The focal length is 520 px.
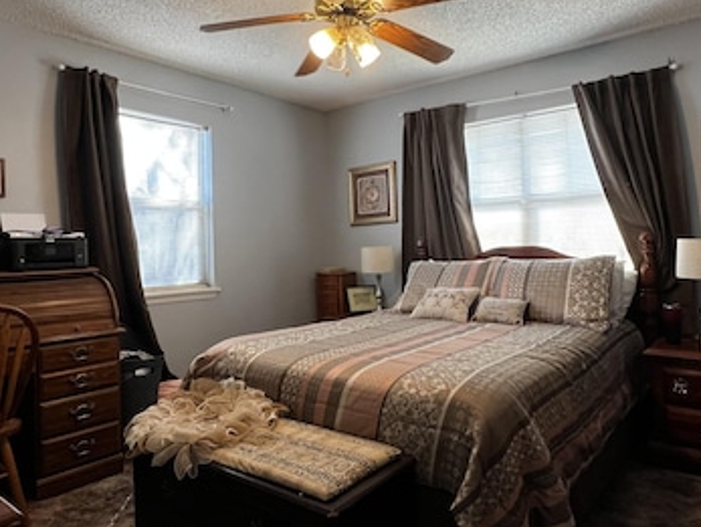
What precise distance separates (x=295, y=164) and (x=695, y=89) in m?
3.06

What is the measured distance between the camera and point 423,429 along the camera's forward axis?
172 centimetres

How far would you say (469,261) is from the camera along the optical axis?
369 cm

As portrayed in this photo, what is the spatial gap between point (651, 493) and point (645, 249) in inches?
53.8

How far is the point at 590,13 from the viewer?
296cm

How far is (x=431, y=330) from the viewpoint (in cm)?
288

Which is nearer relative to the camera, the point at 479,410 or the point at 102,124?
the point at 479,410

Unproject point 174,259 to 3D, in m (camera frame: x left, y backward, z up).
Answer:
(1.30, -3.88, 0.04)

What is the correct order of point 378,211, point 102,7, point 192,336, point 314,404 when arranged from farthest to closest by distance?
point 378,211 > point 192,336 > point 102,7 > point 314,404

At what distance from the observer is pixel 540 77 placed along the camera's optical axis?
12.1 ft

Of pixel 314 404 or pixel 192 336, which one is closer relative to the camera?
pixel 314 404

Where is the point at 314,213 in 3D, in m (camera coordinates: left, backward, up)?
(0.34, -4.93, 0.49)

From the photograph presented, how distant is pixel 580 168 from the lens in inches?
141

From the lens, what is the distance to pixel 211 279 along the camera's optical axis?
4071 millimetres

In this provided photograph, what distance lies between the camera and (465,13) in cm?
292

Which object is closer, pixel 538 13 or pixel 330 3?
pixel 330 3

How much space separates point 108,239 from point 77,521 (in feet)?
5.44

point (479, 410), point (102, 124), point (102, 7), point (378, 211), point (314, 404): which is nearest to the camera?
point (479, 410)

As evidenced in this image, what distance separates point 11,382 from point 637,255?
341 cm

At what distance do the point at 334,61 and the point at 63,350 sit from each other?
1.99 meters

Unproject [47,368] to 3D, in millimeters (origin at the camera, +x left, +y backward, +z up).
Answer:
(1458, -2539, -499)

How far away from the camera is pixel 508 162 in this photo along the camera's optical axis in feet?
12.8

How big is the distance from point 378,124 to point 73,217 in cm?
257
